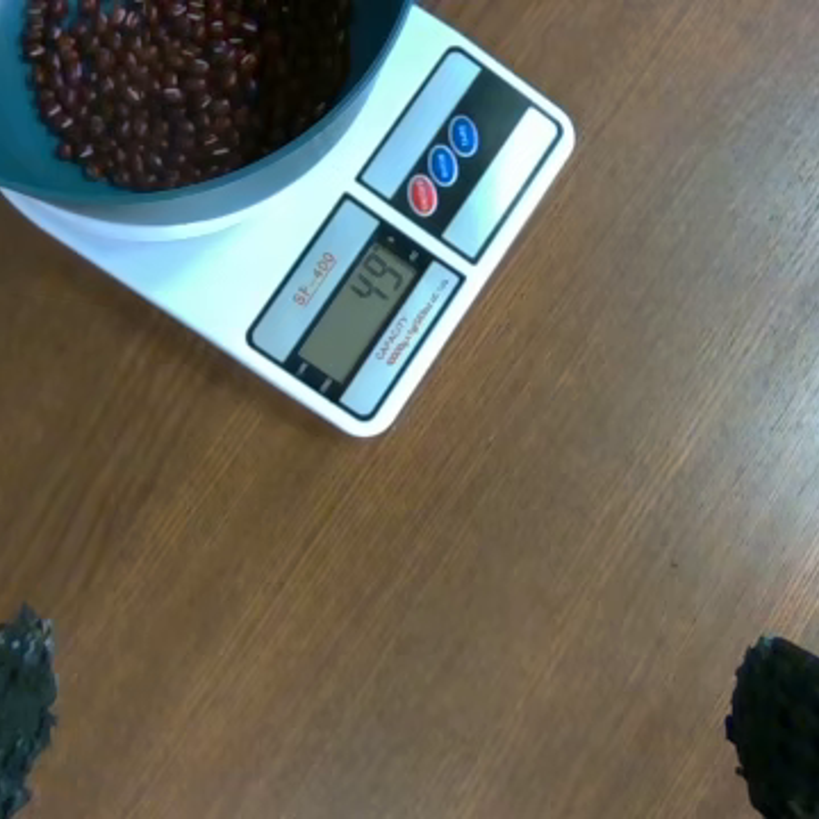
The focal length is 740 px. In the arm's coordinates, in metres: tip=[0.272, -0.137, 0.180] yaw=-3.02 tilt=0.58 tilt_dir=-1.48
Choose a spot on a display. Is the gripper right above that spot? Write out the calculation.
Display: at (383, 276)
Spot straight below the gripper: (395, 560)
Gap right in the image ≈ -0.005 m
Gap up in the image ≈ 0.106 m
Image right, in the arm's axes = (cos(yaw), sin(yaw)) = (cos(-3.02), sin(-3.02)) = (-0.993, -0.121)
Image up, in the arm's axes = (-sin(yaw), cos(yaw)) = (0.121, -0.993)
Move = gap right × image right + gap up × image up = -0.005 × (-0.993, -0.121) + 0.106 × (0.121, -0.993) = (0.018, -0.105) m
Target = tip + move = (0.272, -0.137) + (0.018, -0.105) = (0.290, -0.242) m
Length of the move = √(0.018² + (-0.105)²) = 0.107 m
Lined up (within 0.02 m)? 0.107 ≥ 0.02, so no
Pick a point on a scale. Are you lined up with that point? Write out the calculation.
Scale: at (331, 285)
Spot straight below the gripper: (395, 560)
Gap right in the image ≈ -0.025 m
Gap up in the image ≈ 0.103 m
Image right, in the arm's axes = (cos(yaw), sin(yaw)) = (cos(-3.02), sin(-3.02)) = (-0.993, -0.121)
Image up, in the arm's axes = (-sin(yaw), cos(yaw)) = (0.121, -0.993)
Move = gap right × image right + gap up × image up = -0.025 × (-0.993, -0.121) + 0.103 × (0.121, -0.993) = (0.037, -0.099) m
Target = tip + move = (0.272, -0.137) + (0.037, -0.099) = (0.309, -0.236) m
Length of the move = √(0.037² + (-0.099)²) = 0.106 m
Lined up (within 0.02 m)? 0.106 ≥ 0.02, so no
